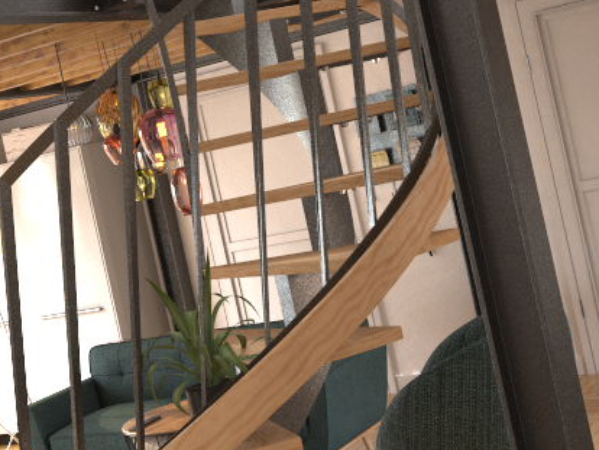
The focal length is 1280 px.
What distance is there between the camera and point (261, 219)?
377 cm

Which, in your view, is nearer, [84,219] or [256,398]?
[256,398]

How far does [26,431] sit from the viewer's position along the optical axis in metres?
3.88

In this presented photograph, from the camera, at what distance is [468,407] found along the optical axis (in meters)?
4.51

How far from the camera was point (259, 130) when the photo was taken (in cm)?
376

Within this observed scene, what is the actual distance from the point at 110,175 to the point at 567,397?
20.7 ft

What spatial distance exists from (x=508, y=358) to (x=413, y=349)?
17.9ft

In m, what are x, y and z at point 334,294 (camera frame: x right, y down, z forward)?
(0.10, 0.20, 3.78)

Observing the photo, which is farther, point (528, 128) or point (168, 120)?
point (528, 128)

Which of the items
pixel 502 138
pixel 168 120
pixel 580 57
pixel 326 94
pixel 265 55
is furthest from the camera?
pixel 326 94

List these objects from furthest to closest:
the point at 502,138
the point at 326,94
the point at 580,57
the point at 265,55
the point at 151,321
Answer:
1. the point at 151,321
2. the point at 326,94
3. the point at 580,57
4. the point at 265,55
5. the point at 502,138

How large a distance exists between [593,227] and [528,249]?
5011mm

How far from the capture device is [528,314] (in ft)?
9.34

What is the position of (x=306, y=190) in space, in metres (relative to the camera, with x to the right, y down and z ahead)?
(0.02, -0.12, 4.43)

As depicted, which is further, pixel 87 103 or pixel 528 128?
pixel 528 128

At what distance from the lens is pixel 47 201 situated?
8749mm

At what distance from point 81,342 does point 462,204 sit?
632 centimetres

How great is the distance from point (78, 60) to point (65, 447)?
2146mm

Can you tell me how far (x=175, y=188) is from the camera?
607 cm

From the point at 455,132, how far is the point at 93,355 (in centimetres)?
518

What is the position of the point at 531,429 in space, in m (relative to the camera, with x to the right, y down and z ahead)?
(0.51, 0.45, 2.89)

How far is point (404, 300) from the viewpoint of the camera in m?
8.27

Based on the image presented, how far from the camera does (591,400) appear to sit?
7.15 m
